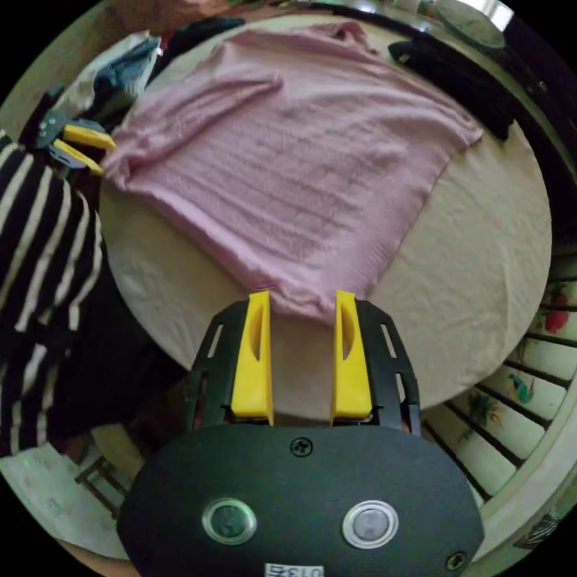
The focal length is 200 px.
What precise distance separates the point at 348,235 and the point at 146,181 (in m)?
0.290

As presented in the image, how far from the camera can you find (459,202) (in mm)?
191

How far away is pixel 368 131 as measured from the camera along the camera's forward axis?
7.69 inches

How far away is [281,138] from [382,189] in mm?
134

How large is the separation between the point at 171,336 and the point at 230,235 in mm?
150

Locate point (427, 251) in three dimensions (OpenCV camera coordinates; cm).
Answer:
(16.2, -4.5, 19.5)

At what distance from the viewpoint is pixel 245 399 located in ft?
0.204

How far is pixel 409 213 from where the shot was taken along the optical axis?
0.648ft

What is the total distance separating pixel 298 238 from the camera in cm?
20.2

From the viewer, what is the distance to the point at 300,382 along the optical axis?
0.701 feet

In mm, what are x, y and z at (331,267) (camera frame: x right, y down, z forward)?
(44, -22, 201)

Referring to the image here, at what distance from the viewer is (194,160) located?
0.217m

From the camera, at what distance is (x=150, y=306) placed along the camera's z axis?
233mm

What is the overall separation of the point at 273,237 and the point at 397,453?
198 mm

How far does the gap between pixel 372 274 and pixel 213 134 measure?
10.81 inches

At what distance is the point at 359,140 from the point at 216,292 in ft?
0.825

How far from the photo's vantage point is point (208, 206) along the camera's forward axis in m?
0.212

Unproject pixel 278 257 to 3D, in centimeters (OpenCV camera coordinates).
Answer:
(-1.0, -3.3, 20.4)
